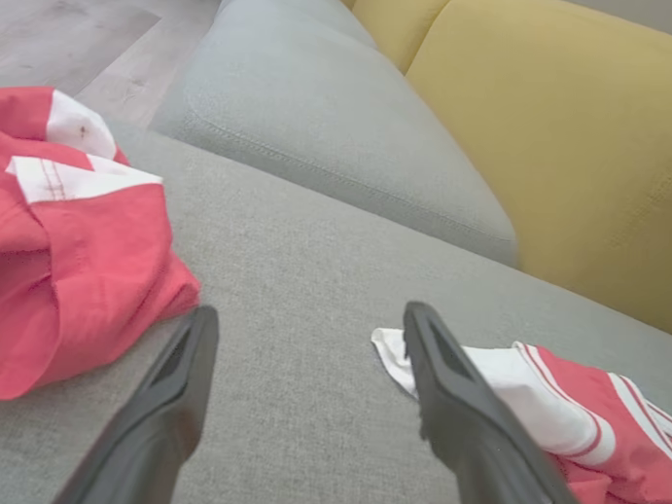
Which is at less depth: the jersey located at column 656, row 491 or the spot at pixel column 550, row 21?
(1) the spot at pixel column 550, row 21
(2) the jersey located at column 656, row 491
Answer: (2) the jersey located at column 656, row 491
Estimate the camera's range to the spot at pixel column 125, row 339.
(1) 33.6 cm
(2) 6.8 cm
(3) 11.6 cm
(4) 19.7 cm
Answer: (4) 19.7 cm
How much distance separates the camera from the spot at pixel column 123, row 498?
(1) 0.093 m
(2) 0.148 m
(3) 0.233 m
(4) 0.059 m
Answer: (4) 0.059 m
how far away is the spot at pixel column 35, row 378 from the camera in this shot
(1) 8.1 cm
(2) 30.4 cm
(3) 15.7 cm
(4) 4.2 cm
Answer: (3) 15.7 cm
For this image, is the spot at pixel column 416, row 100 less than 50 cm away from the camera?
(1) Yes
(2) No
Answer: (2) No
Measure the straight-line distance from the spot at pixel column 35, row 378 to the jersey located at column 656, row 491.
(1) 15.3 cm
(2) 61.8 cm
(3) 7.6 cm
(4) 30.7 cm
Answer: (4) 30.7 cm
